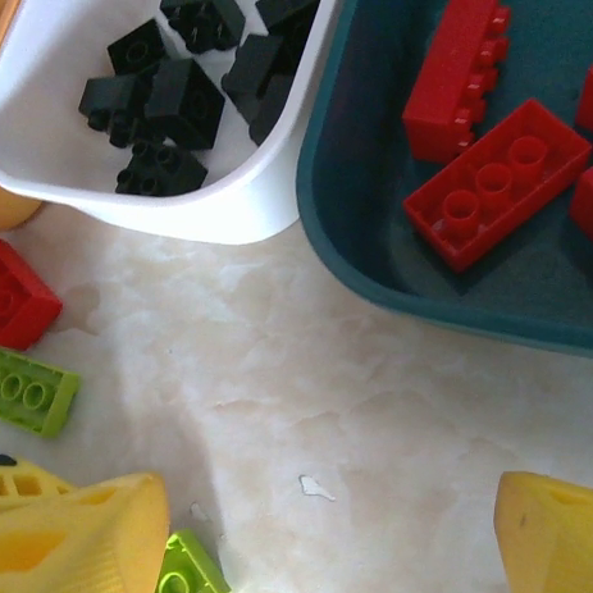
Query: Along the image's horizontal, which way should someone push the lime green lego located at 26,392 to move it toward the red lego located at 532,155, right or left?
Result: right
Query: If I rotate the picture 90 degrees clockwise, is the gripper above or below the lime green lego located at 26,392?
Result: below
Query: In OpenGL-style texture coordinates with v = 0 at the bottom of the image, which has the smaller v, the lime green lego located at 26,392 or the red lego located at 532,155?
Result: the lime green lego
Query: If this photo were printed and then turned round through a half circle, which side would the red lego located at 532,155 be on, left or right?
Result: left
